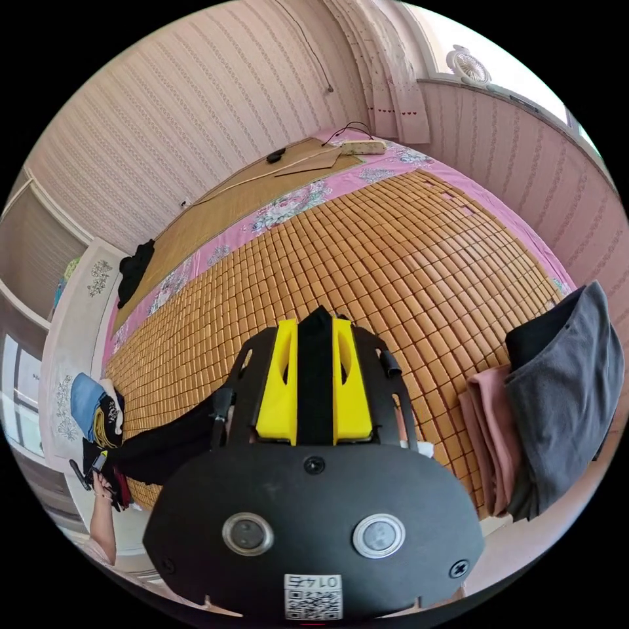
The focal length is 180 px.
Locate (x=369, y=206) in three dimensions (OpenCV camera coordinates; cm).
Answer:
(13.3, -30.1, 41.1)

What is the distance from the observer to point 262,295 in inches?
15.71

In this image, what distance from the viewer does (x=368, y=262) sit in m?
0.344

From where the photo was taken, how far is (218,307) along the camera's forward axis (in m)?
0.436

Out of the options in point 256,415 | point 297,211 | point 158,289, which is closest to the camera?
point 256,415

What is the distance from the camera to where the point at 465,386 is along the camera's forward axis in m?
0.208

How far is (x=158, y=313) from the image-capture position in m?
0.569

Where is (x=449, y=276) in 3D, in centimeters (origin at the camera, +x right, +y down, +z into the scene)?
(23.5, -8.4, 27.9)

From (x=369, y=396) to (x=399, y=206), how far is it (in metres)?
0.482

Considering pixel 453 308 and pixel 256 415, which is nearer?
pixel 256 415

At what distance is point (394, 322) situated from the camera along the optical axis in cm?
28.4

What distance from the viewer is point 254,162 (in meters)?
0.926

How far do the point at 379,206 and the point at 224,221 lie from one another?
2.006 ft

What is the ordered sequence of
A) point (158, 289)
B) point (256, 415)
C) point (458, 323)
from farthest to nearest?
point (158, 289), point (458, 323), point (256, 415)

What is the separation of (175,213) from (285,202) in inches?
47.43

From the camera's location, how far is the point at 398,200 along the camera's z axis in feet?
1.283

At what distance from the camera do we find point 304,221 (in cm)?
46.0

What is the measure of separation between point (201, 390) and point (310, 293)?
32.5 centimetres

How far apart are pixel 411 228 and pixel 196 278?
643mm

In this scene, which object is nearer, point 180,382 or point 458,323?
point 458,323

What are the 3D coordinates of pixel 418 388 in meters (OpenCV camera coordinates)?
(0.143, 0.093, 0.234)

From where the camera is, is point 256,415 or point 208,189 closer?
point 256,415

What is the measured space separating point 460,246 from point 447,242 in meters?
0.028
